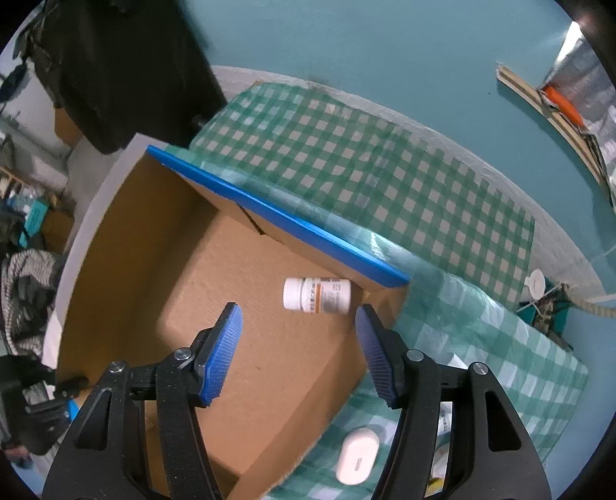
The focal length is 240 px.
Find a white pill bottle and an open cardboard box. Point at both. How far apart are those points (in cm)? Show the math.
White pill bottle: at (317, 295), depth ≈ 19.4 cm
Open cardboard box: at (127, 246), depth ≈ 19.0 cm
Gap across the image ≈ 18.8 cm
Depth gap = 19.4 − 19.0 = 0.4 cm
Total distance = √(gap across the image² + depth gap²) = √(18.8² + 0.4²) = 18.8 cm
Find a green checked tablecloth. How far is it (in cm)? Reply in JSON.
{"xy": [385, 165], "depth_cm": 58.3}
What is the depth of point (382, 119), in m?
0.616
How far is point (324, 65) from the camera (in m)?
0.553
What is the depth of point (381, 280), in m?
0.133
